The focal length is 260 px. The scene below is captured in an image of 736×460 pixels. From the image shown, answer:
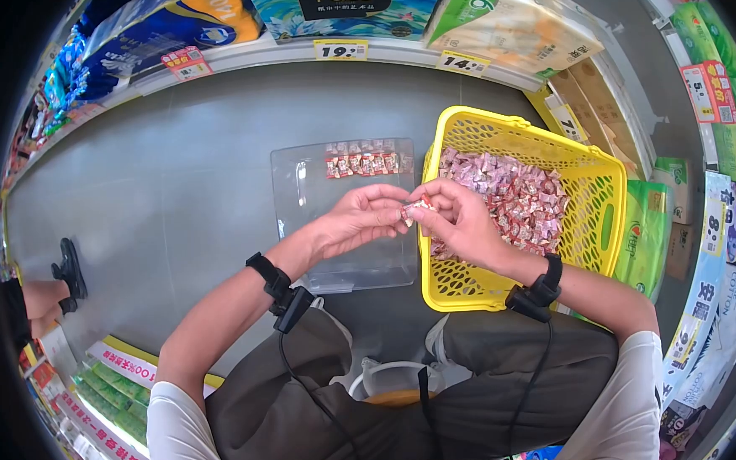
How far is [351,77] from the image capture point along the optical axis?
0.512m

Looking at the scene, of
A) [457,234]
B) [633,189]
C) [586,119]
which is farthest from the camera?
[586,119]

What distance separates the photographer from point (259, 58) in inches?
16.03

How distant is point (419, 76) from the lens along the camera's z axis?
52.5 centimetres

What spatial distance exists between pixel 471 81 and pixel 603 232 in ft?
1.600

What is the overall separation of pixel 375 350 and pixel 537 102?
0.789m

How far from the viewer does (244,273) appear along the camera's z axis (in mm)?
281

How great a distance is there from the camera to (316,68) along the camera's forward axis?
0.489 meters

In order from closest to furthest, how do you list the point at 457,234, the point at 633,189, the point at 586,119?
the point at 457,234 < the point at 633,189 < the point at 586,119

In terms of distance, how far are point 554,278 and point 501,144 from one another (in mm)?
381

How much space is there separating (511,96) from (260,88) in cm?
62.0

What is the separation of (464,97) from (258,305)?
2.014 ft

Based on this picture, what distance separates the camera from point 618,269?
14.33 inches

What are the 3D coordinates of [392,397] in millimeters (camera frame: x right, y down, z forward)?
(49, 378, 494)

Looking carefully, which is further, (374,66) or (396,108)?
(396,108)

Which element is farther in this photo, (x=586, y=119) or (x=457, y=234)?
(x=586, y=119)

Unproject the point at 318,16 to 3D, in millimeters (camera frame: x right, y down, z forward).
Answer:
(-89, -340, 302)

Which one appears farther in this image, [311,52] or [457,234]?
[311,52]

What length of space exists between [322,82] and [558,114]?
54.7 cm

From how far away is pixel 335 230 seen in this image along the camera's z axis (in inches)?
13.22

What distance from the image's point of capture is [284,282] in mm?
308

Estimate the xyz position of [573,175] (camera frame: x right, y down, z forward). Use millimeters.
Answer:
(507, -142, 485)

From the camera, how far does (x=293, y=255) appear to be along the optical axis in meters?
0.323
